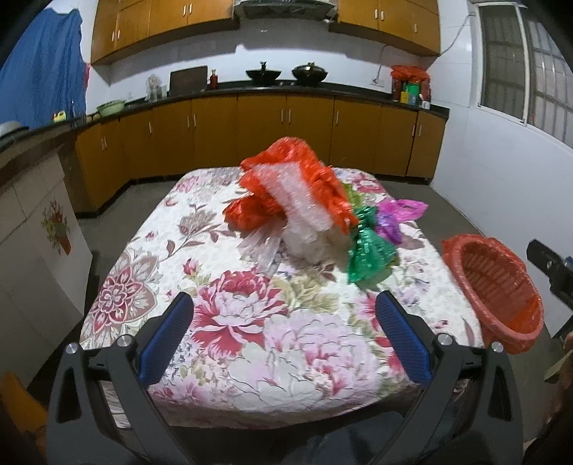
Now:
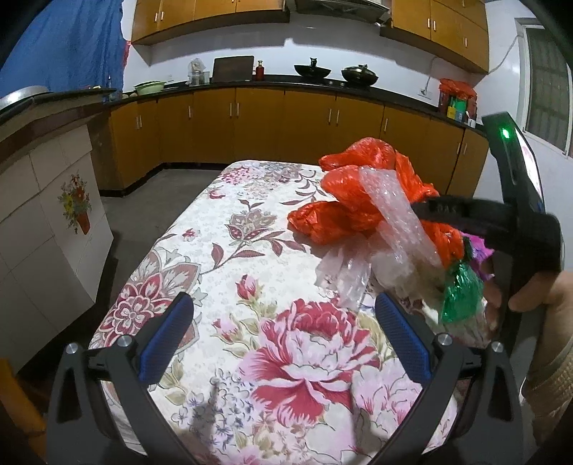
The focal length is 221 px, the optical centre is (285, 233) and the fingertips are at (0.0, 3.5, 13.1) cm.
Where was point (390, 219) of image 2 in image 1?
[287, 201]
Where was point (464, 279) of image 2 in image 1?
[364, 242]
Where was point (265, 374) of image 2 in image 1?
[200, 323]
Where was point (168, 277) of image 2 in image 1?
[136, 267]
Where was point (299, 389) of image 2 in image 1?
[224, 332]
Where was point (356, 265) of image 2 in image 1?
[270, 241]
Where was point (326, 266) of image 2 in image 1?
[247, 245]
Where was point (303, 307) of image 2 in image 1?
[230, 275]
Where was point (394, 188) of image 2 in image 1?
[294, 176]
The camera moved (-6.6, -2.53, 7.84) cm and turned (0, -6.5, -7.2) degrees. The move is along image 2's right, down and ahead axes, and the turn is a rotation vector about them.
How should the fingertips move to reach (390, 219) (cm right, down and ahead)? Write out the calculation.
Match in image 1: (287, 201)
Lens distortion: too large to triangulate
Depth by eye ≈ 19.5 cm
Right of the camera ≈ 10.2 cm
Down from the camera ≈ -1.4 cm
Offset = (right, down, depth) - fingertips = (10.2, -1.4, 19.5) - (0.0, 3.5, 13.1) = (10.2, -4.9, 6.4) cm
Between the fingers? no
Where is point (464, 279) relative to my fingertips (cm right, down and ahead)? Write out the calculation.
Match in image 1: (364, 242)
Lens distortion: too large to triangulate
Depth by eye ≈ 17.8 cm
Right of the camera ≈ 19.7 cm
Down from the camera ≈ 5.1 cm
Offset = (right, down, depth) - fingertips = (19.7, 5.1, 17.8) - (0.0, 3.5, 13.1) = (19.7, 1.6, 4.7) cm
Between the fingers? no
